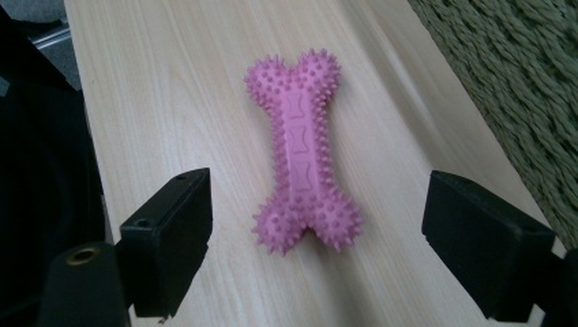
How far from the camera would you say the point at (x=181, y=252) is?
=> ~2.9 in.
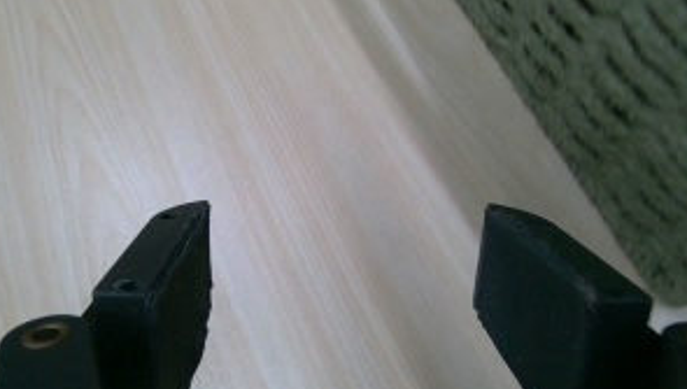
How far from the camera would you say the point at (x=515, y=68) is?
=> ~7.8 in.
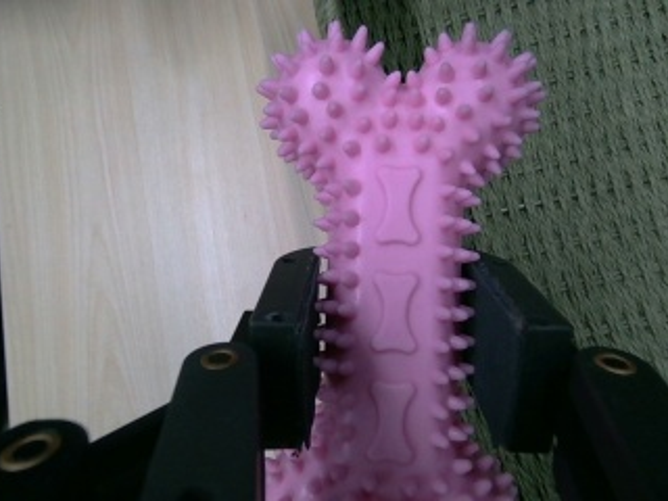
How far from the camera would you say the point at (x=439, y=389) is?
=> ~2.9 in.
